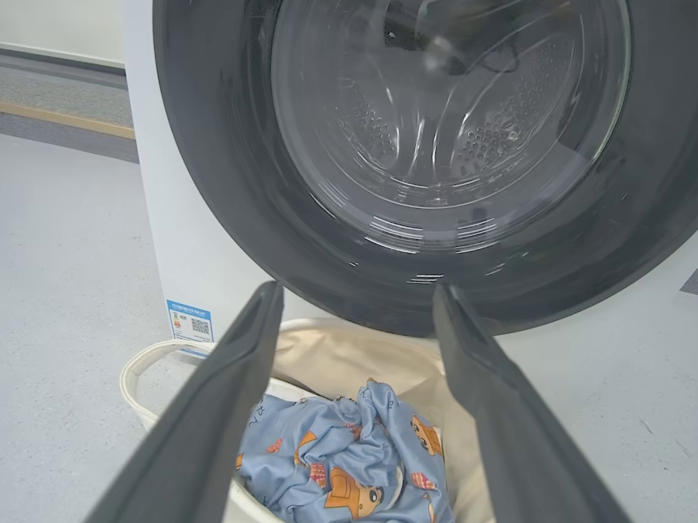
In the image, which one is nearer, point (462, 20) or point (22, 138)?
point (462, 20)

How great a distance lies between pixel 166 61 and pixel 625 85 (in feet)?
1.292

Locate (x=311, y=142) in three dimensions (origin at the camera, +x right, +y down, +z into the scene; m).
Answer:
(-0.038, -0.127, 0.417)

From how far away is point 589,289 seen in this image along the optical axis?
14.48 inches

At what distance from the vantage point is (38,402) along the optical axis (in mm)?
578

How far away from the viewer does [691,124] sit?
27.3 cm

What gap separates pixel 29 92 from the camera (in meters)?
1.323

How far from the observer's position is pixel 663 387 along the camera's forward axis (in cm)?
75.7

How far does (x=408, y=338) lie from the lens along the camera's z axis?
0.487 m

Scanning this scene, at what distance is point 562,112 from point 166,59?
1.173 ft

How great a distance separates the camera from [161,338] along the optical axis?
0.702 m

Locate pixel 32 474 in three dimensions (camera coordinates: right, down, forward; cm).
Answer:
(-42.1, 28.4, 49.5)

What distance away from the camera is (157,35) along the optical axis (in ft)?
1.106

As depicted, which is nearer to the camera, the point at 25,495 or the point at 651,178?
the point at 651,178

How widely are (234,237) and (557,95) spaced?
0.354 meters

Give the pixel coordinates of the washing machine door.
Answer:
(690, 138)

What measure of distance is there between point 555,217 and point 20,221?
1156 mm

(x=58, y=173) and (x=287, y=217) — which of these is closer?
(x=287, y=217)
